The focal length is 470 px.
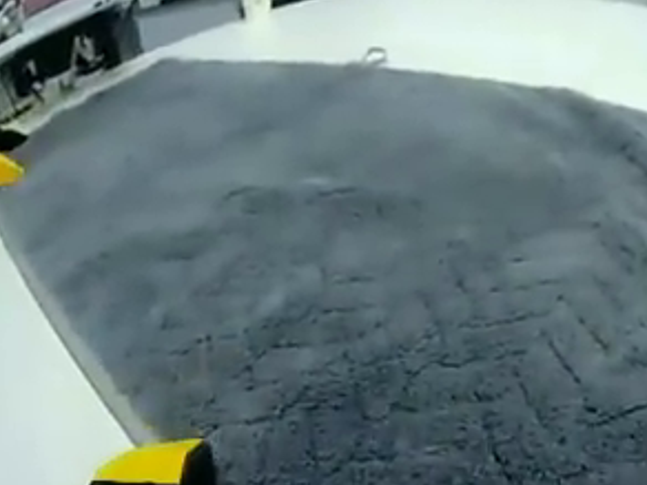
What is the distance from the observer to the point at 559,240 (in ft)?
0.56

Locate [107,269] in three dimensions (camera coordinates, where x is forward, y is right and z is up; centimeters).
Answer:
(21.7, -11.0, -1.3)

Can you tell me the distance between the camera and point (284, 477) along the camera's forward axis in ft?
0.38

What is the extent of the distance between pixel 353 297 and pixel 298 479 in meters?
0.07

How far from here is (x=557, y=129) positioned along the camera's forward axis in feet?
0.81

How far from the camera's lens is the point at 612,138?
0.746 feet

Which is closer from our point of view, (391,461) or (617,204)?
(391,461)

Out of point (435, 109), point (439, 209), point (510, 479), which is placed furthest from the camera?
point (435, 109)

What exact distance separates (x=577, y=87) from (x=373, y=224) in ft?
0.79

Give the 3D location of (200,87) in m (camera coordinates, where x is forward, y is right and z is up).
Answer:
(0.455, -0.135, 0.155)

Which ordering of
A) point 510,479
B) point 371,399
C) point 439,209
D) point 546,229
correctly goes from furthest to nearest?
point 439,209 > point 546,229 > point 371,399 > point 510,479

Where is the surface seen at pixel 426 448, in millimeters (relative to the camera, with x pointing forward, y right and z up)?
(114, 25, -55)

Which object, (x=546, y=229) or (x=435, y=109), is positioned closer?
(x=546, y=229)

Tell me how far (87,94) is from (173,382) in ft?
2.08

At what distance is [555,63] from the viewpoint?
37.5 cm

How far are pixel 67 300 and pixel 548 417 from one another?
21.1cm

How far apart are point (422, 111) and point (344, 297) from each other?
0.18 m

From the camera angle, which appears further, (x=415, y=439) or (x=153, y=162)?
(x=153, y=162)

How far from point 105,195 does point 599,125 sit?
1.047 feet

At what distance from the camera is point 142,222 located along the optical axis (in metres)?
0.25

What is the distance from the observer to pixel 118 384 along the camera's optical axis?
0.512 feet

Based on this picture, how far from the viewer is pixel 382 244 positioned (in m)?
0.19

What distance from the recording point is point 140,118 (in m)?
0.41
